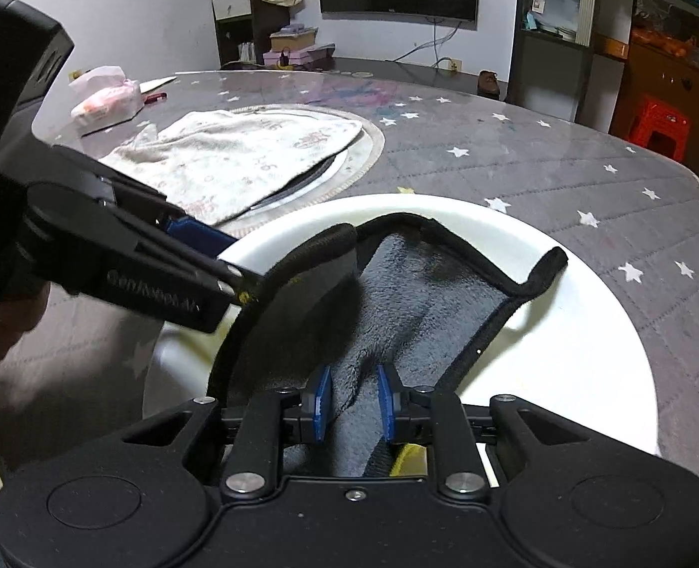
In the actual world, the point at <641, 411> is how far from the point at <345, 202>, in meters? 0.196 meters
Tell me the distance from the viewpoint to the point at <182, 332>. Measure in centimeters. 16.1 centimeters
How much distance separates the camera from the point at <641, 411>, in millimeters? 118 millimeters
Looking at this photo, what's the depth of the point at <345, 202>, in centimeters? 22.4 centimeters
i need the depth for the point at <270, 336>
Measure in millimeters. 127 millimeters
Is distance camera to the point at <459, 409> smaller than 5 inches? yes
